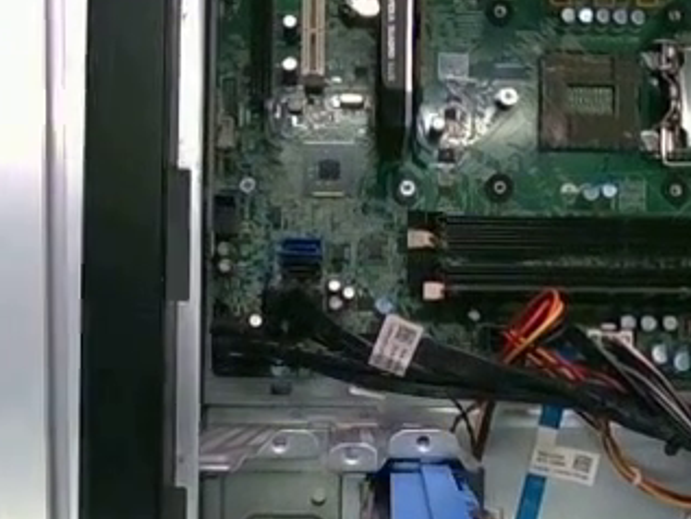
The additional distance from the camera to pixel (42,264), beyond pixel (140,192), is eighteen centimetres.
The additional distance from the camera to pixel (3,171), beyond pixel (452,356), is ten centimetres.
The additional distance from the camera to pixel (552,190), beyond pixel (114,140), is sixteen centimetres.
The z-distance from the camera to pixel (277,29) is thirty-seven centimetres.
